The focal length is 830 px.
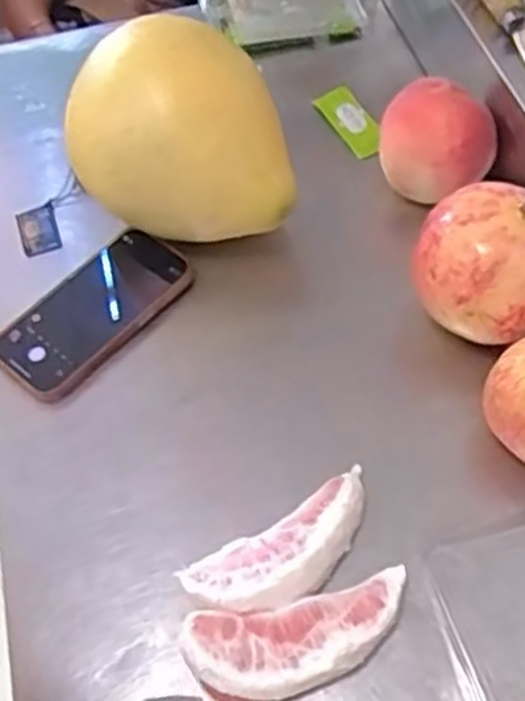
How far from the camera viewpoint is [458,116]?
60.9cm

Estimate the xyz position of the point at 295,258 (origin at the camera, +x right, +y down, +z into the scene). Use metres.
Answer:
(0.026, -0.072, 0.654)

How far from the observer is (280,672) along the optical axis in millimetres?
454

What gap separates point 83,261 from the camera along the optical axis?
2.119ft

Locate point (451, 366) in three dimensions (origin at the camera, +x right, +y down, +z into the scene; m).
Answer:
(0.139, 0.012, 0.604)

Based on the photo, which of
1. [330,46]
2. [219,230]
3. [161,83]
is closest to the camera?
[161,83]

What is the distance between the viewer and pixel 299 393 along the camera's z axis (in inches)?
23.48

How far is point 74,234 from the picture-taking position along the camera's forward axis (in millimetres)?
675

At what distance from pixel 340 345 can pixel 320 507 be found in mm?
146

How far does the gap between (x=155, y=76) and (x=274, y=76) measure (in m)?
0.247

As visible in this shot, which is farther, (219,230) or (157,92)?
(219,230)

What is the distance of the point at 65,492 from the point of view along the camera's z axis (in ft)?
1.825

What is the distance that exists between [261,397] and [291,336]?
2.29 inches

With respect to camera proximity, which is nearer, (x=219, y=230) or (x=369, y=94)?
(x=219, y=230)

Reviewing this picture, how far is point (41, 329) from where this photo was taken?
0.628 m

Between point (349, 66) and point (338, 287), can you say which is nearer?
point (338, 287)

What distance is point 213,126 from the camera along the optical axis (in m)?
0.555

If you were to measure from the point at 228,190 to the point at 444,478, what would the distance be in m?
0.245

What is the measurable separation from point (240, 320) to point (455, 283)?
174 millimetres

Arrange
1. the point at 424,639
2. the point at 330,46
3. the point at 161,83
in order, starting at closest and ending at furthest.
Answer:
1. the point at 424,639
2. the point at 161,83
3. the point at 330,46

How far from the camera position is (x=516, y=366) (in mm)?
499

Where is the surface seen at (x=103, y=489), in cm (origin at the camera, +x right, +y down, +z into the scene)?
(-10.5, 9.2, 55.4)

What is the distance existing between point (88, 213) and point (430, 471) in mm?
345
